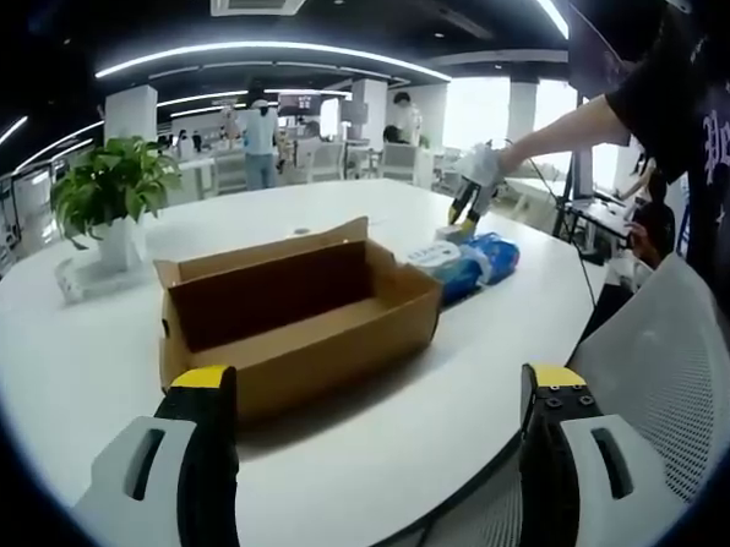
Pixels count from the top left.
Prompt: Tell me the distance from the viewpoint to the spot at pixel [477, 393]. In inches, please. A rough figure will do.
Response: 10 inches.

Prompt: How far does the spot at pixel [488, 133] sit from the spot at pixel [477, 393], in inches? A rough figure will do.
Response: 225 inches.

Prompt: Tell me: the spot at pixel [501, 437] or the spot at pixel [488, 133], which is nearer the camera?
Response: The spot at pixel [501, 437].

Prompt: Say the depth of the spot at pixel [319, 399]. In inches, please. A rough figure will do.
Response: 9 inches.

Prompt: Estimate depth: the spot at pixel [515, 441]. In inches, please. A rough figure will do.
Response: 7 inches.

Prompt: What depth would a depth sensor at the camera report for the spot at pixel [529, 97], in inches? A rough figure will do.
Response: 134 inches.

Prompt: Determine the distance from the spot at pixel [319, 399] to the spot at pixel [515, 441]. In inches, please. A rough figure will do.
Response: 8 inches.

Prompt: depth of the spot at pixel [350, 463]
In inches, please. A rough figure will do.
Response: 7 inches.

